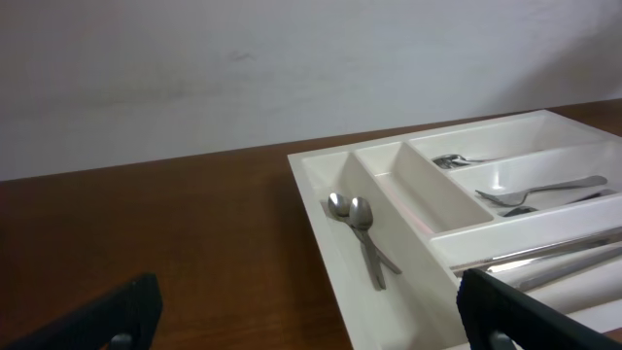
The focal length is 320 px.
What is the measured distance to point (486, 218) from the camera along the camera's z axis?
0.315 m

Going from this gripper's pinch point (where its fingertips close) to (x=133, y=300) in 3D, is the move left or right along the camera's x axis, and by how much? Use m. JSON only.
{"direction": "left", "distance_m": 0.045}

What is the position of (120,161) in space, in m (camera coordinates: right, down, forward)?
(-0.371, -0.027, 0.605)

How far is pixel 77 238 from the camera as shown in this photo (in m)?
0.416

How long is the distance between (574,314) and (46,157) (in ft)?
2.560

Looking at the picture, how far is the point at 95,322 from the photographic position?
68 millimetres

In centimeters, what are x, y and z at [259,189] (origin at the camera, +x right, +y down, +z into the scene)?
(-8.1, 2.0, 48.5)

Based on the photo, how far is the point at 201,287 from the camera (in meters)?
0.325

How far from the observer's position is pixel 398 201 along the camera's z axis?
422 mm

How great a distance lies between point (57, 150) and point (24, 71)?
0.140 metres

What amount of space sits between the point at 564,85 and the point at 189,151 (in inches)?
30.60

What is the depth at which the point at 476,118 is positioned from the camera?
65.3cm

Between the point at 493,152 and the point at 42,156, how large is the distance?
2.614 ft

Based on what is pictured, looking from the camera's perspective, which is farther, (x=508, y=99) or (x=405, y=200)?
(x=508, y=99)

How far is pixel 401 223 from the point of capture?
0.320 metres

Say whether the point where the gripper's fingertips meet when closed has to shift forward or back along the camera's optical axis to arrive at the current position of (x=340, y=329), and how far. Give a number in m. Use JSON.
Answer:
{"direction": "forward", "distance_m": 0.175}

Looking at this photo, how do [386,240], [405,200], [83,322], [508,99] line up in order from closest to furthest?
[83,322], [386,240], [405,200], [508,99]

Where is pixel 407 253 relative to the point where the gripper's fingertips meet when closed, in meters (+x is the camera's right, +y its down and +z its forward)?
(0.094, 0.041, 0.210)

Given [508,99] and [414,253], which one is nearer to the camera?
[414,253]

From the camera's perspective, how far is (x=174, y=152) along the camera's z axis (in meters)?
0.610

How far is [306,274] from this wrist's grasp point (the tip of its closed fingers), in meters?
0.242

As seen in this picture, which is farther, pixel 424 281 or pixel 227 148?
pixel 227 148

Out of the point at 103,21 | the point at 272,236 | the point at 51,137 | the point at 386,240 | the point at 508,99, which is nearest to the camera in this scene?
the point at 386,240

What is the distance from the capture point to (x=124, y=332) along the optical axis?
0.079m

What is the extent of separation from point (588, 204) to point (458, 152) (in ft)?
0.653

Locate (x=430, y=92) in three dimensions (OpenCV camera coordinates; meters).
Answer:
(0.233, -0.164, 0.621)

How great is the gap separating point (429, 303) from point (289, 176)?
29.8 cm
